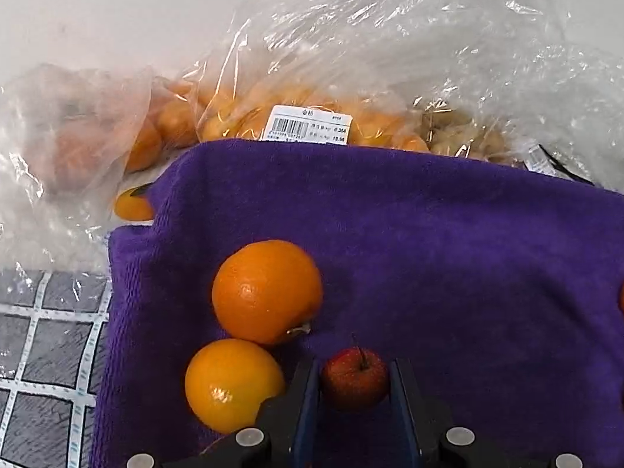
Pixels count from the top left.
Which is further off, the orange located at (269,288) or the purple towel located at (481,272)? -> Probably the purple towel.
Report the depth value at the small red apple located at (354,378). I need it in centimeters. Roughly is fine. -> The depth is 11 cm.
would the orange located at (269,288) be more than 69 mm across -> no
